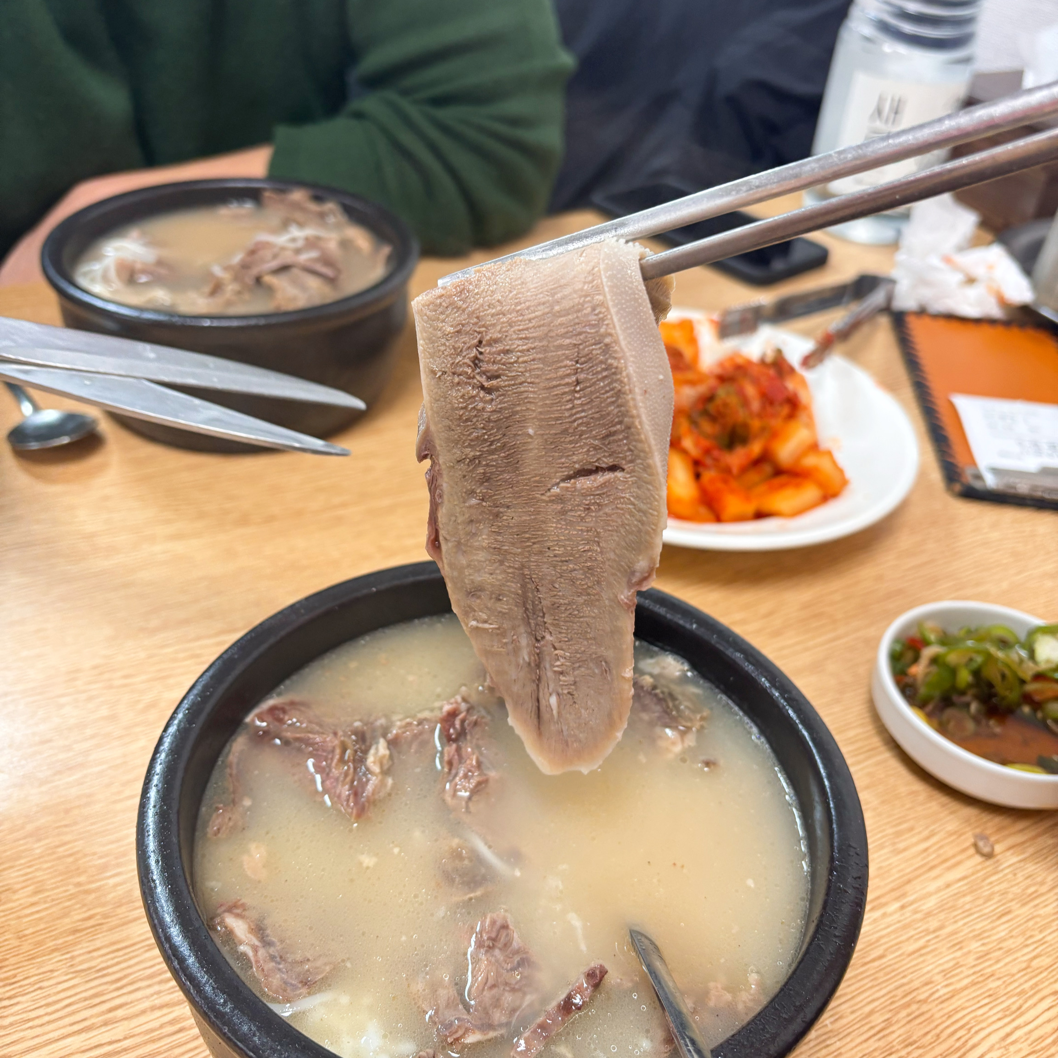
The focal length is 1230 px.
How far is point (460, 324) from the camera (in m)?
0.310
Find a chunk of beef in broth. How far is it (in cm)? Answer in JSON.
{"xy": [548, 481], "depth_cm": 31.9}
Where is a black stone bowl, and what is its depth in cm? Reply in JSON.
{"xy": [259, 338], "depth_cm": 47.2}
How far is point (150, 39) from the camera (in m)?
0.645
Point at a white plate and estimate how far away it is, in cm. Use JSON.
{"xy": [850, 441], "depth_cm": 52.0}
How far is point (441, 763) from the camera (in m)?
0.352
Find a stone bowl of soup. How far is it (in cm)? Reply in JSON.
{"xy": [244, 287], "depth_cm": 52.1}
